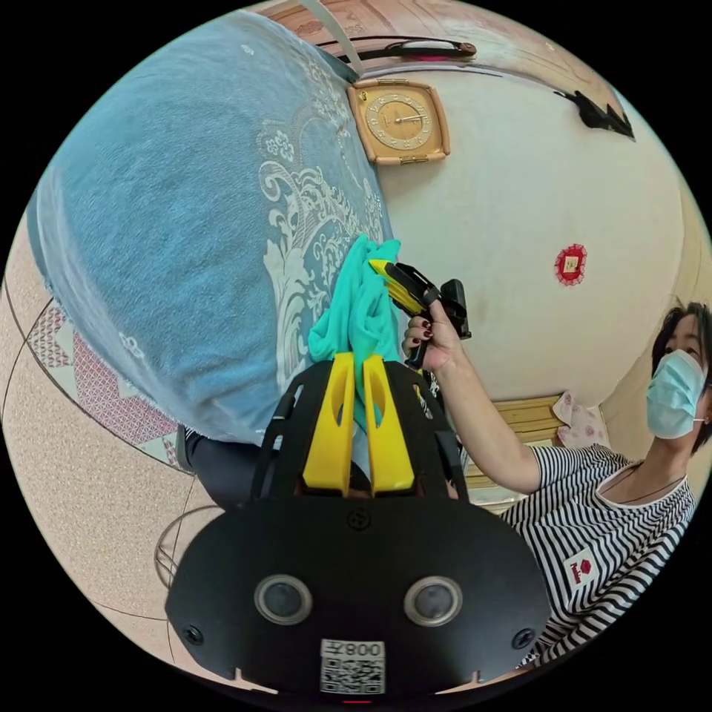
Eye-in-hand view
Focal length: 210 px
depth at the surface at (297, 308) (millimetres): 226
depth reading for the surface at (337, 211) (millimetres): 372
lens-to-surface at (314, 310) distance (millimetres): 272
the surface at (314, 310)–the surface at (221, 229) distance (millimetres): 161
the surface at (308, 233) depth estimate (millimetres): 258
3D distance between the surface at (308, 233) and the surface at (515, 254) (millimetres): 1564
